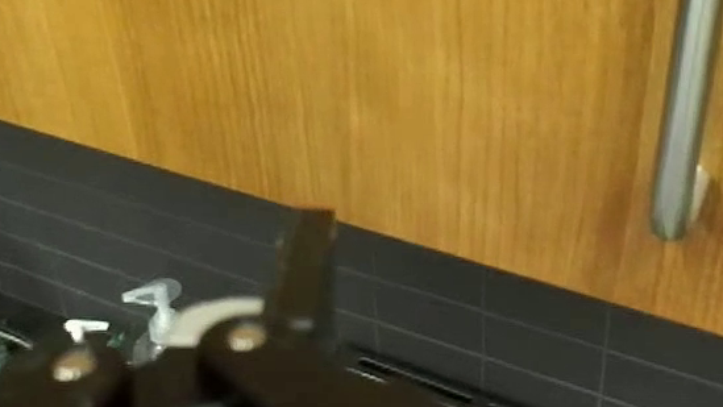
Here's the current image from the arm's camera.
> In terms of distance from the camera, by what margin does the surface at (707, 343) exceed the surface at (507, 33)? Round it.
40 cm more distance.
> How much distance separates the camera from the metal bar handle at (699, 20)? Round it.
Maybe 19 cm.
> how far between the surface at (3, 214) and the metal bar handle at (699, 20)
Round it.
About 90 cm apart.
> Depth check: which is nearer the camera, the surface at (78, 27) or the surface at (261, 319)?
Looks like the surface at (261, 319).
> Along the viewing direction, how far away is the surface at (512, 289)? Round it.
Somewhere near 70 cm.
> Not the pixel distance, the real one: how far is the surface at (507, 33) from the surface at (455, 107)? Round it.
It's about 3 cm.
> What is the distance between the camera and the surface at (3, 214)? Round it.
About 98 cm.
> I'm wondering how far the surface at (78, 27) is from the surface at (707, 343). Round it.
It comes to 48 cm.
